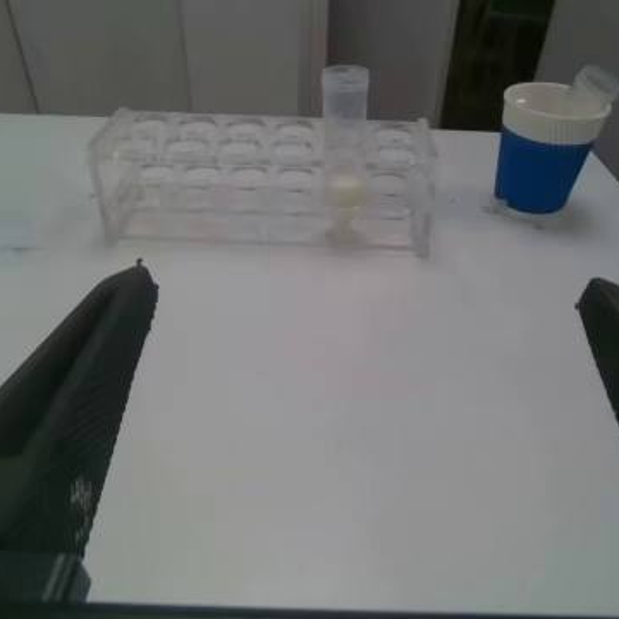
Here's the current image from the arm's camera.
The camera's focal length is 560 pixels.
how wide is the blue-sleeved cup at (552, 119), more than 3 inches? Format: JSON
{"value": false}
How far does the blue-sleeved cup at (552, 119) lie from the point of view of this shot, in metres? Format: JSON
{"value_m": 0.395}
